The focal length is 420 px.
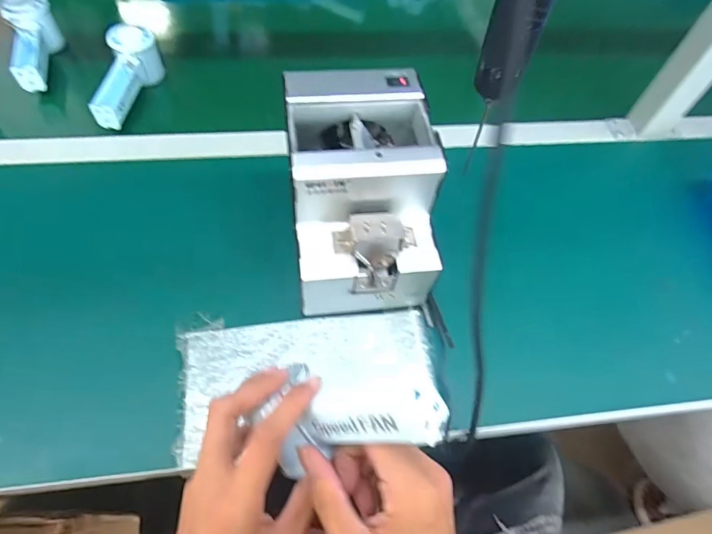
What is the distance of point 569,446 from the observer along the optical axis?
1112 mm

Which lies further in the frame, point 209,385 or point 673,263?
point 673,263

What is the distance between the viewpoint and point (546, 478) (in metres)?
0.607

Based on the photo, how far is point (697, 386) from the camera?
54.7cm

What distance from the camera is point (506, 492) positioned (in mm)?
589

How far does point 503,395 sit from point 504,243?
246mm

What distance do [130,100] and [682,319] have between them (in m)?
0.760

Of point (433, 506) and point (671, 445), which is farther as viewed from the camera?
point (671, 445)

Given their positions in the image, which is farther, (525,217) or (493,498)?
(525,217)

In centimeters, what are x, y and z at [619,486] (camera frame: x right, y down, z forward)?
(63.9, 53.4, 104.5)

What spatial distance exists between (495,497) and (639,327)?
0.305 meters

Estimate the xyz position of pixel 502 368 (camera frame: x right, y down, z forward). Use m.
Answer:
(0.236, 0.165, 0.695)

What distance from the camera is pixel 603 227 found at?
0.619m

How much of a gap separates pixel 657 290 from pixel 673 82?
10.31 inches

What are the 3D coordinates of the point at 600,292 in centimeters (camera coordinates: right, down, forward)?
(35.1, 3.7, 62.0)

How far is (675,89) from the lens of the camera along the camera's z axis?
53.0 cm

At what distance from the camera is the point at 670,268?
1.847 feet

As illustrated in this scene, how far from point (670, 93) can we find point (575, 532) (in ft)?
3.211

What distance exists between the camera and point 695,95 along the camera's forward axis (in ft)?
1.736

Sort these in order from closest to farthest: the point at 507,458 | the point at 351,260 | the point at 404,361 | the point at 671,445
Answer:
the point at 351,260 < the point at 404,361 < the point at 507,458 < the point at 671,445

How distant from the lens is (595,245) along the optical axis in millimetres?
624

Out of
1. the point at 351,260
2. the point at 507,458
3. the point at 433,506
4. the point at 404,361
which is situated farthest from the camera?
the point at 507,458

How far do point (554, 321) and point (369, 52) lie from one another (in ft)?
1.960
